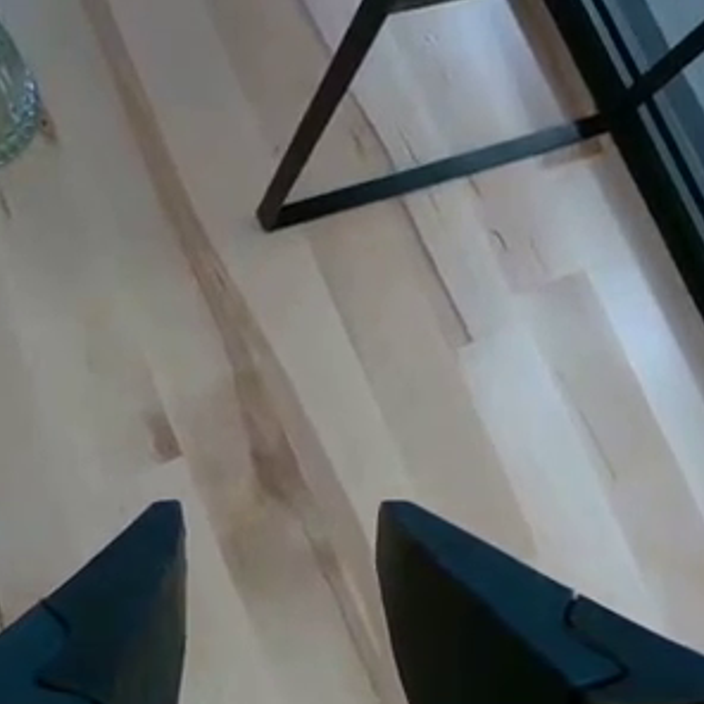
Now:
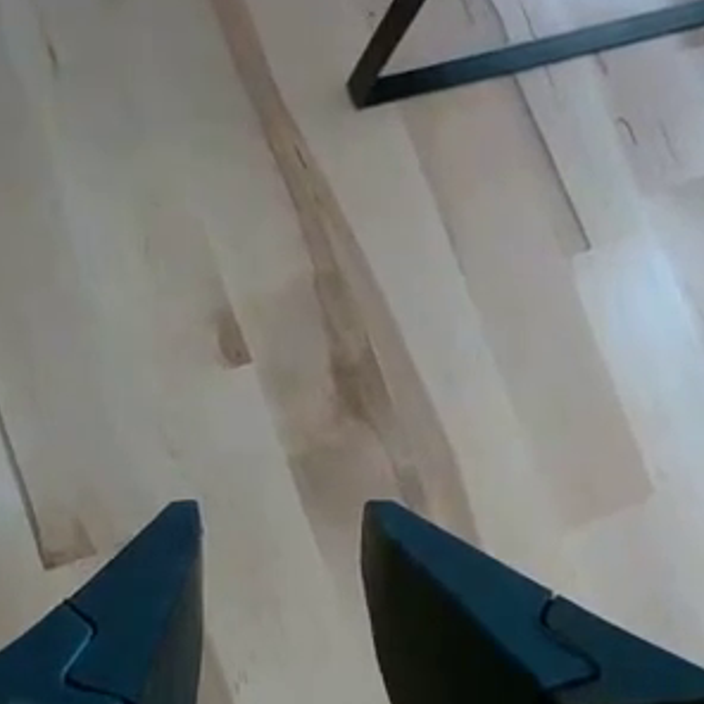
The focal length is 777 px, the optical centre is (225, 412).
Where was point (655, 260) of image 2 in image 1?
[528, 349]
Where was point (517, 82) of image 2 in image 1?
[403, 203]
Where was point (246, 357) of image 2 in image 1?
[177, 452]
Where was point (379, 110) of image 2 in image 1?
[285, 232]
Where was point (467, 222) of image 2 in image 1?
[365, 325]
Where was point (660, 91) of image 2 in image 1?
[524, 205]
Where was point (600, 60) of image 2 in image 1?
[473, 182]
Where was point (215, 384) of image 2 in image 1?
[151, 476]
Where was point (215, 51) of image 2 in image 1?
[143, 189]
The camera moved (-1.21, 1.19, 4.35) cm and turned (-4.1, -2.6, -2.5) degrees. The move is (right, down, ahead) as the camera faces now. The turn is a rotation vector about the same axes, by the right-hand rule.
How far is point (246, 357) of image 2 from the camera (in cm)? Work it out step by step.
Match in image 1: (177, 452)
Lens distortion: small
Without the rotation = (177, 452) rotated by (4.1, 2.6, 2.5) degrees = (212, 395)
Disparity in y = 395 - 357 = 38 px
Pixels from centre = 395 - 412 = -17 px
Depth = (focal length × move down - pixels from centre × move ahead) / disparity = (777 × 1.19 - (-17) × 4.35) / 38 = (924.63 - (-73.95)) / 38 = 998.58 / 38 = 26.3 cm
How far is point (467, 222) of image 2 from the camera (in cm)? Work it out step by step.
Match in image 1: (365, 325)
Lens distortion: small
Without the rotation = (365, 325) rotated by (4.1, 2.6, 2.5) degrees = (408, 274)
Disparity in x = 408 - 467 = -59 px
Pixels from centre = 408 - 225 = 183 px
Depth = (focal length × move right - pixels from centre × move ahead) / disparity = (777 × (-1.21) - 183 × 4.35) / (-59) = (-940.17 - 796.05) / (-59) = -1736.22 / (-59) = 29.4 cm
